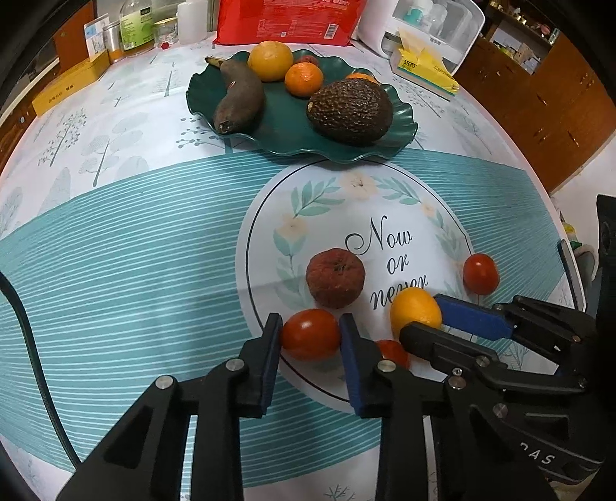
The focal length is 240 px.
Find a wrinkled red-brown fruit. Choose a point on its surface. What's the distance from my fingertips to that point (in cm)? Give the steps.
Where the fingertips would meet: at (306, 322), depth: about 13.1 cm
Wrinkled red-brown fruit: at (335, 278), depth: about 11.8 cm
Ahead = object depth - fingertip depth = 11.8 - 13.1 = -1.3 cm
Right of the fingertips: about 1.5 cm
Down from the fingertips: about -2.6 cm
Straight-line distance = sqrt(ahead^2 + right^2 + down^2) = sqrt((-1.3)^2 + 1.5^2 + (-2.6)^2) = 3.3 cm
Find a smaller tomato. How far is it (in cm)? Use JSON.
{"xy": [391, 353], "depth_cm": 11.4}
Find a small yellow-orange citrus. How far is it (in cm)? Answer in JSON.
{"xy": [412, 308], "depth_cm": 12.5}
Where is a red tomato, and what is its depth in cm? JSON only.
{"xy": [310, 340], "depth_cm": 10.7}
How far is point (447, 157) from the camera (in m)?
0.24
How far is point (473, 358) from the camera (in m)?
0.08
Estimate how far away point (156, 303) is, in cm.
11.8
